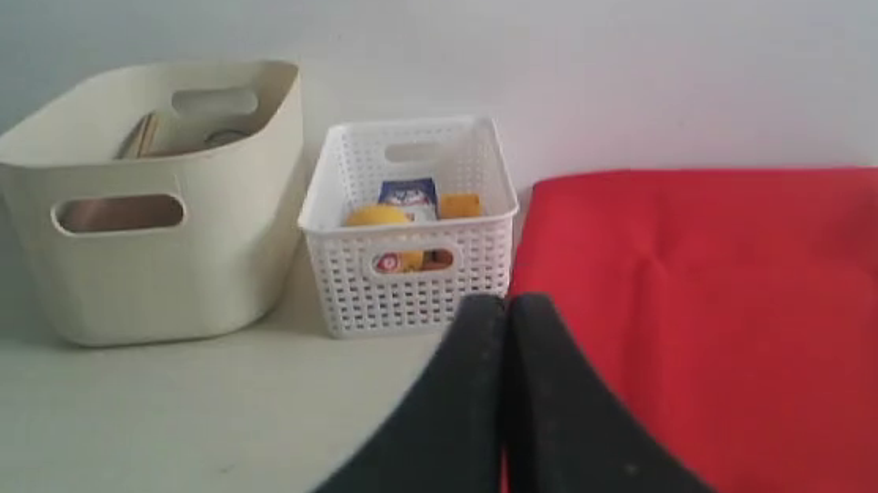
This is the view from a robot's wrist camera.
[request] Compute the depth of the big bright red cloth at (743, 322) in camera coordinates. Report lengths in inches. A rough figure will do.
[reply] 21
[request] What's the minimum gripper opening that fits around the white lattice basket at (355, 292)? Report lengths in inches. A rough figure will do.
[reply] 5
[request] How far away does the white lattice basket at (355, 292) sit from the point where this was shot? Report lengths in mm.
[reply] 514
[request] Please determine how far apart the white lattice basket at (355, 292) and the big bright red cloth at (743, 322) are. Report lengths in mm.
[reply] 261
